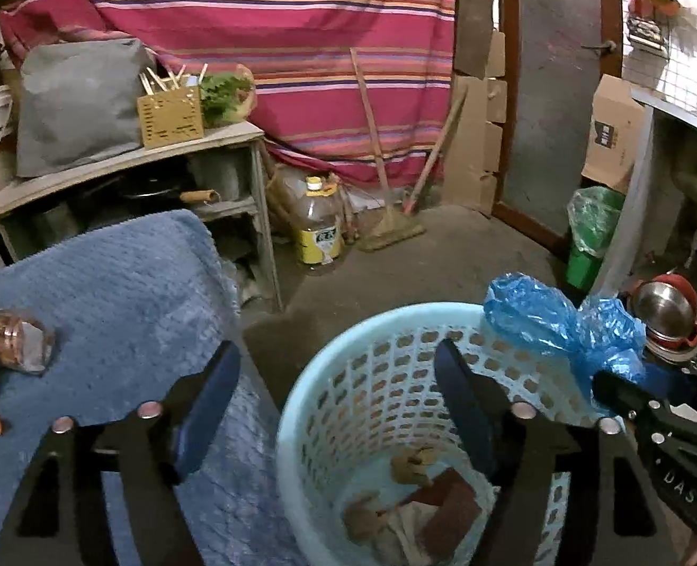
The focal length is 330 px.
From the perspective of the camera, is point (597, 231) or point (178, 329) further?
point (597, 231)

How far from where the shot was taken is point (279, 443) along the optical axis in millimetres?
169

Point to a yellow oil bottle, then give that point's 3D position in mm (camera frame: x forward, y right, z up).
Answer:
(320,222), at (1091, -95, 204)

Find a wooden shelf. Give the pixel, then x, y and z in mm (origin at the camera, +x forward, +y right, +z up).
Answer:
[132, 160], at (582, -485, 270)

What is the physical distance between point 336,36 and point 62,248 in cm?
117.3

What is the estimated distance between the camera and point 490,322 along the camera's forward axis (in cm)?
20.5

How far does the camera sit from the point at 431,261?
1.264 metres

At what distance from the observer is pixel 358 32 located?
1.025 meters

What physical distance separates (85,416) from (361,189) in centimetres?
134.1

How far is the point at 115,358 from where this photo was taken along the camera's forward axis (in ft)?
0.694

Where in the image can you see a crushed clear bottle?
(7, 339)

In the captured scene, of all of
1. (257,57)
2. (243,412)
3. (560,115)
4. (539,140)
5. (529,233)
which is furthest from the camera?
(529,233)

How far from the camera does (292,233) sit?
3.790 ft

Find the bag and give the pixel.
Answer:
(547, 323)

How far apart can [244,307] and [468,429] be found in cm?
103.6

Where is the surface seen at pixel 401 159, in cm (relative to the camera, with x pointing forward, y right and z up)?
(140.6, 24.4, 56.1)

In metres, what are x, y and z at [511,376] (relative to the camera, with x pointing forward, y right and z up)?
(0.281, 0.158, -0.092)

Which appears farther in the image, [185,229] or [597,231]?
[597,231]

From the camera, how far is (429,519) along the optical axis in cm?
29.2

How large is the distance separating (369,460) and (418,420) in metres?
0.082

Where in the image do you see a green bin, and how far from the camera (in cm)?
(590, 238), 75.6 cm

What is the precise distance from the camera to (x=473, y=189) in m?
1.583

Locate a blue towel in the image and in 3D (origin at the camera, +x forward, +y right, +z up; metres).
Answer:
[124,296], at (0.270, -0.222, -0.017)
